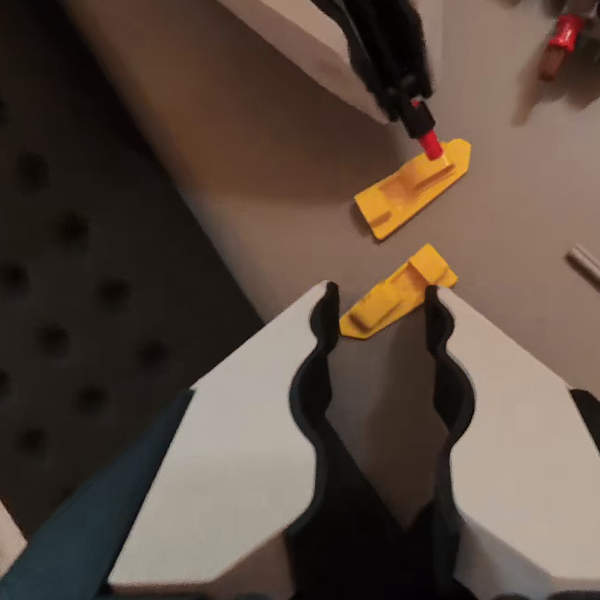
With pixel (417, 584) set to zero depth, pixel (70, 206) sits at 0.8 inches.
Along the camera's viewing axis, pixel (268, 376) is 3.9 inches out.
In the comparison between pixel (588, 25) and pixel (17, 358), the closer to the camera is pixel (588, 25).
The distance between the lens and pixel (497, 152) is 5.8 inches.
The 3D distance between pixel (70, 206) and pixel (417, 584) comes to 5.9 inches.
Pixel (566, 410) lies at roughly 3.2 inches from the camera.
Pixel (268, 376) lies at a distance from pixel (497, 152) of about 4.0 inches.
